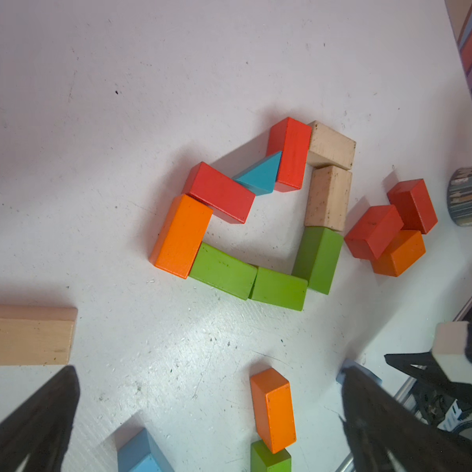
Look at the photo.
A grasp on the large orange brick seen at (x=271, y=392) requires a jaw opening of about 0.037 meters.
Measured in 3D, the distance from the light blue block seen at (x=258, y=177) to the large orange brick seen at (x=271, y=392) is 0.187 meters.
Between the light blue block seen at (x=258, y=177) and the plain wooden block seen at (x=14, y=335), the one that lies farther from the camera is the light blue block.
